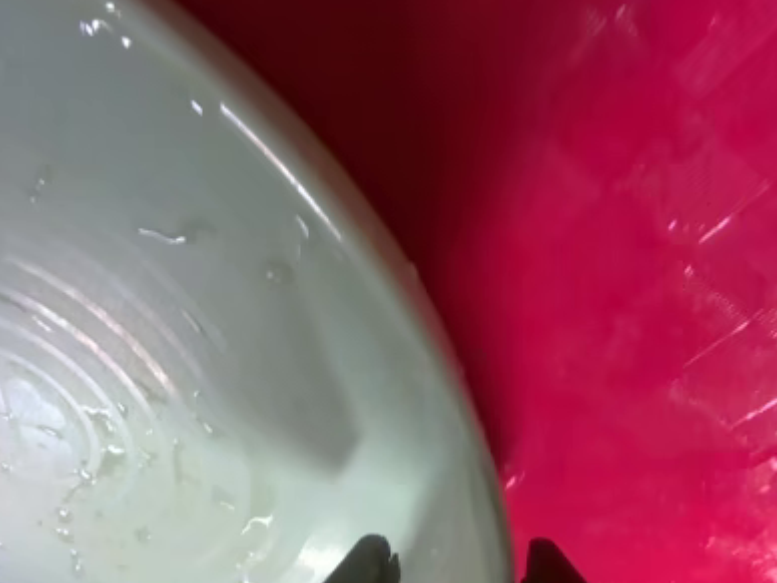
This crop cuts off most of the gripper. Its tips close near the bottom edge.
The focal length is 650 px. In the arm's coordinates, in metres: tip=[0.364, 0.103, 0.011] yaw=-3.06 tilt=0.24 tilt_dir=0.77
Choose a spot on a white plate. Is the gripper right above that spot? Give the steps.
White plate: at (123, 295)
Spot straight below the gripper: (463, 518)
Offset right in the picture ≈ -0.051 m
Offset up in the picture ≈ 0.033 m
Picture right, in the arm's axes = (cos(yaw), sin(yaw)) = (cos(-3.06), sin(-3.06)) = (-0.997, -0.082)
Picture up, in the arm's axes = (-sin(yaw), cos(yaw)) = (0.082, -0.997)
Move = offset right × picture right + offset up × picture up = -0.051 × (-0.997, -0.082) + 0.033 × (0.082, -0.997) = (0.054, -0.029) m
Target = tip + move = (0.364, 0.103) + (0.054, -0.029) = (0.418, 0.074) m
Length of the move = √(0.054² + (-0.029)²) = 0.061 m
Lined up (within 0.02 m)? 0.061 ≥ 0.02, so no
